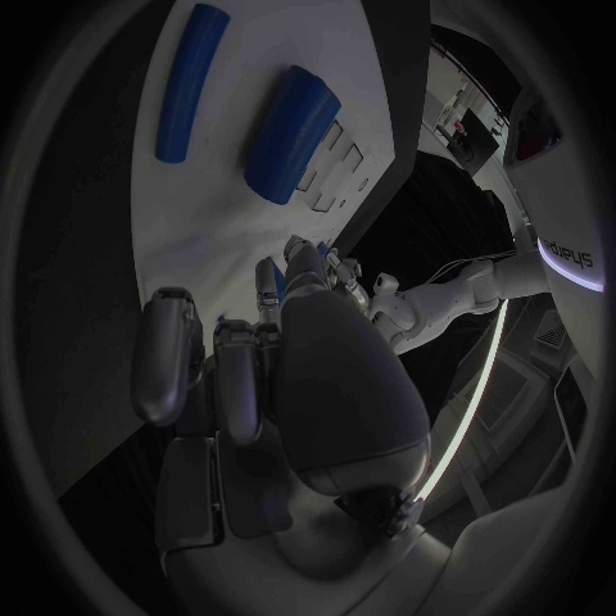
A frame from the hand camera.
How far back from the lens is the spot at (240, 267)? 17.7 cm
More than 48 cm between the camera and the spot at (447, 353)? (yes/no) yes
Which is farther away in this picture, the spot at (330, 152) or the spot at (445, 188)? the spot at (445, 188)
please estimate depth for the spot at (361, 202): 36.3 cm
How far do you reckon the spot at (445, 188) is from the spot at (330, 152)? 158.0 cm
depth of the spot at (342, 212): 31.1 cm
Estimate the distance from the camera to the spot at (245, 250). 16.4 cm
